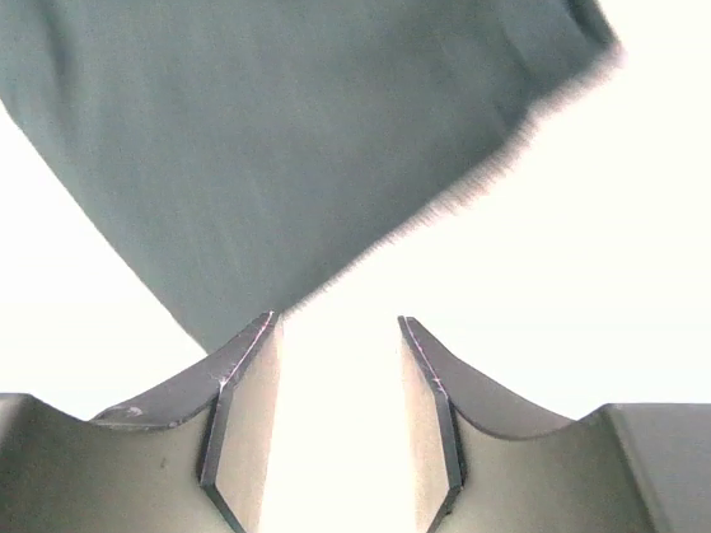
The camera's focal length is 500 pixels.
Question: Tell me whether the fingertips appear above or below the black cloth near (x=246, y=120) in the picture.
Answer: below

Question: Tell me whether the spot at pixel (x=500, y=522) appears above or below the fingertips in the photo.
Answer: below

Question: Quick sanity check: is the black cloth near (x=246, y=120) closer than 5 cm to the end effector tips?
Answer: no

